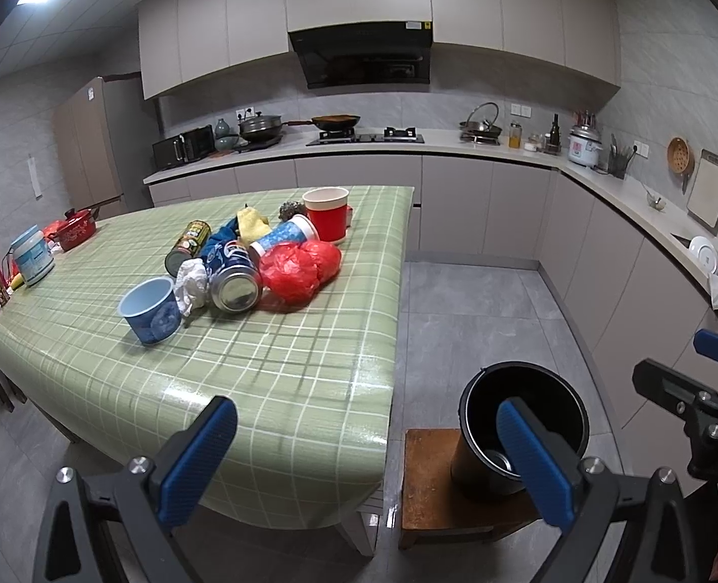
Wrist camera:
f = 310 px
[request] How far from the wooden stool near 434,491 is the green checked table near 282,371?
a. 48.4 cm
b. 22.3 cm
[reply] a. 48.4 cm
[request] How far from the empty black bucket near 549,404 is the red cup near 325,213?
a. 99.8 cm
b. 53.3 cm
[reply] b. 53.3 cm
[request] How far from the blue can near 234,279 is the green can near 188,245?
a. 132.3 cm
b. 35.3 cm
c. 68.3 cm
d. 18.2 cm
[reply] d. 18.2 cm
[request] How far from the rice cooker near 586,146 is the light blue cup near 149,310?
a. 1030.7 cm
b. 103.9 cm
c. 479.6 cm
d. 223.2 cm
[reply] d. 223.2 cm
